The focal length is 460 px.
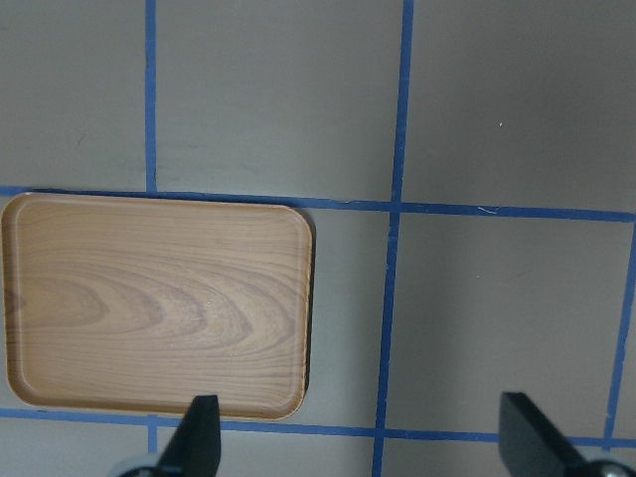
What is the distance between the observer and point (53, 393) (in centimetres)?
48.9

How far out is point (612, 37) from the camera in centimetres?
43.4

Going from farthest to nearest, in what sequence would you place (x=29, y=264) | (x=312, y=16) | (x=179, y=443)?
(x=29, y=264)
(x=312, y=16)
(x=179, y=443)

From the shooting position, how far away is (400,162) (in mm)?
453

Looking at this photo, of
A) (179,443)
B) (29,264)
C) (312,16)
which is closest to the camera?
(179,443)

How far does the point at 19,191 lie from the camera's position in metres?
0.462

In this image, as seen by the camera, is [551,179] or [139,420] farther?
[139,420]

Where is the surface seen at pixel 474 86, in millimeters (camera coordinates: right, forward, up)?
(148, 442, 147)

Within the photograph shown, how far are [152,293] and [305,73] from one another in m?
0.269

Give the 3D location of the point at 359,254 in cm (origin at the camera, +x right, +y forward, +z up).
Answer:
(3.9, 46.6, -1.5)

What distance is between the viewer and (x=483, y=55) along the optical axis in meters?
0.438

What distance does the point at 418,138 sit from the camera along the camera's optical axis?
1.476ft

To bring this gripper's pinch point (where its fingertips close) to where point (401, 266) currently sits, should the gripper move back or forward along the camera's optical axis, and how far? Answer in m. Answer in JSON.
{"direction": "forward", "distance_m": 0.307}

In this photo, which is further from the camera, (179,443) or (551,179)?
(551,179)

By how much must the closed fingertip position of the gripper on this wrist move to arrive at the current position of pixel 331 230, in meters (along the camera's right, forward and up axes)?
(-0.002, 0.303, 0.068)

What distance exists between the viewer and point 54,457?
0.500 meters

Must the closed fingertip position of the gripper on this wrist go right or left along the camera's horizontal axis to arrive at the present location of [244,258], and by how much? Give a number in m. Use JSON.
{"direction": "left", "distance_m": 0.089}

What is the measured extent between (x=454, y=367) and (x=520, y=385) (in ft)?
0.236

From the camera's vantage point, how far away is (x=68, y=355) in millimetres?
483

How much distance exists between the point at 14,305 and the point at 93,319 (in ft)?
0.269

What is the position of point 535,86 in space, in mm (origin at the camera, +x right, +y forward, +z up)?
(205, 441, 147)

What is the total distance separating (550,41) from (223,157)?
332mm

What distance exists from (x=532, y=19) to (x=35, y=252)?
53.8 centimetres

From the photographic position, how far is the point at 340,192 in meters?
0.458

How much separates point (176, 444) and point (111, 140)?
1.330 ft

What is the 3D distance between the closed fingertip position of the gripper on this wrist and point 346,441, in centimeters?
36.9
